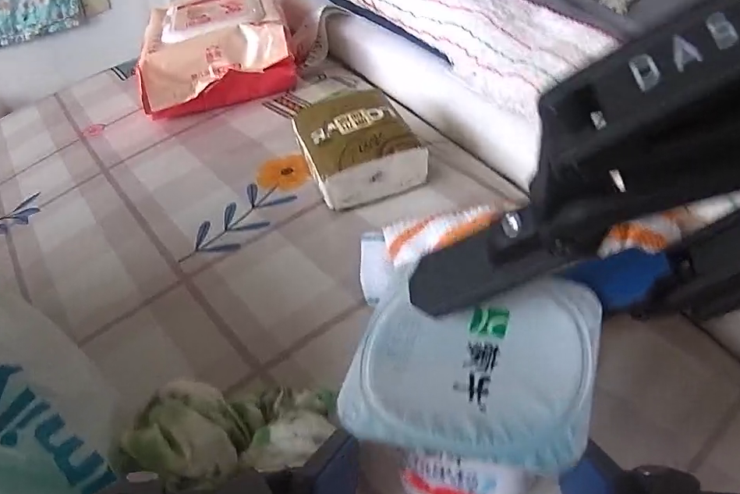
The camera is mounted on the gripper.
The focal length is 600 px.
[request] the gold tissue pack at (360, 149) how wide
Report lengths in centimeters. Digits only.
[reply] 5.4
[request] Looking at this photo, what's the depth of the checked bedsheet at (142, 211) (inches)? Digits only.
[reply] 11.9
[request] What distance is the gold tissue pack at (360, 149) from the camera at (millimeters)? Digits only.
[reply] 285
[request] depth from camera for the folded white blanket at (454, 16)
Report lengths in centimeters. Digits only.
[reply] 33.8
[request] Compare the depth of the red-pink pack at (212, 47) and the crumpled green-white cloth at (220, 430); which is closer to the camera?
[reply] crumpled green-white cloth
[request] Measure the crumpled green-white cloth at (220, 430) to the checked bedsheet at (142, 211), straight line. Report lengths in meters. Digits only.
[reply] 0.196
